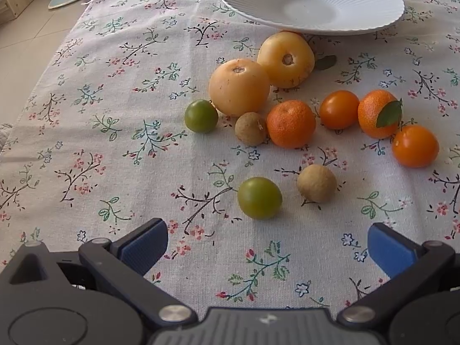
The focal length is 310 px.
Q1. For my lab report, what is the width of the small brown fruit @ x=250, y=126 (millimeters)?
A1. 24 mm

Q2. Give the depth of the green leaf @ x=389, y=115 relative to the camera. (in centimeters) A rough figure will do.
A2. 22 cm

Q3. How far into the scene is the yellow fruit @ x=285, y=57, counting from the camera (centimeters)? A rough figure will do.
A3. 26 cm

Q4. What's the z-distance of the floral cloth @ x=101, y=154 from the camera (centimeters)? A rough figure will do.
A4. 25 cm

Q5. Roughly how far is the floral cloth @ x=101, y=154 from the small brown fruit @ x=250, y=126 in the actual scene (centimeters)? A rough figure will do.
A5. 14 cm

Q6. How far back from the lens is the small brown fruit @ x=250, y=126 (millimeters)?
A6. 237 mm

